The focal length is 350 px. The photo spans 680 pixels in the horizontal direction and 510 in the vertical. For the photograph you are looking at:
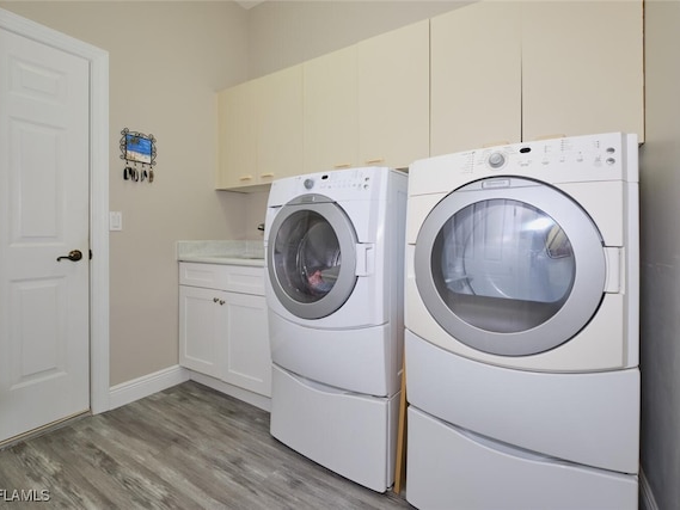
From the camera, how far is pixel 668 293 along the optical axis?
1043 millimetres

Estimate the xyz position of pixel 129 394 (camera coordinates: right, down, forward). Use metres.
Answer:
(-1.27, 0.85, 2.14)

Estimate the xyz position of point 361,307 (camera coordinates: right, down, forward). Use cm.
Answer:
(8, 20, 130)

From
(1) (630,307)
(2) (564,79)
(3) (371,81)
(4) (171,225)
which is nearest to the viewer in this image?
(1) (630,307)

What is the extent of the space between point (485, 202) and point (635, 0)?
1.06 metres

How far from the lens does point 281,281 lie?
5.11 ft

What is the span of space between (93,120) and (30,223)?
0.66 metres

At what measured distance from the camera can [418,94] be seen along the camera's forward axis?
1740 mm

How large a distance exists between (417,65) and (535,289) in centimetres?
130

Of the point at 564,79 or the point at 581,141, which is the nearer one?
the point at 581,141

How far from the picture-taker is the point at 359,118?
1.94 m

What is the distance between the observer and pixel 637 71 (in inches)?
50.5

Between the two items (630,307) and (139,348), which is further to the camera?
(139,348)

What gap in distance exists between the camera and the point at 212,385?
2.33 meters

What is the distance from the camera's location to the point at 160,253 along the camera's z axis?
2.31 m

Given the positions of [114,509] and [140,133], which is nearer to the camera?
[114,509]

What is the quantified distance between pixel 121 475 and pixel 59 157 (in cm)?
158

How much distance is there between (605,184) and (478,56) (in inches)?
39.5

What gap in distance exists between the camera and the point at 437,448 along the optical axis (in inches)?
46.0

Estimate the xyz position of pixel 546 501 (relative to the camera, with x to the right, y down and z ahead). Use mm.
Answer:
(598, 710, 983)

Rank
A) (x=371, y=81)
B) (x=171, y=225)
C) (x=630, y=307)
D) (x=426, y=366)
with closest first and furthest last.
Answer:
(x=630, y=307) → (x=426, y=366) → (x=371, y=81) → (x=171, y=225)

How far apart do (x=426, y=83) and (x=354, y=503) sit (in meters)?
1.88

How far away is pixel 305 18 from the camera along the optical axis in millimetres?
2497
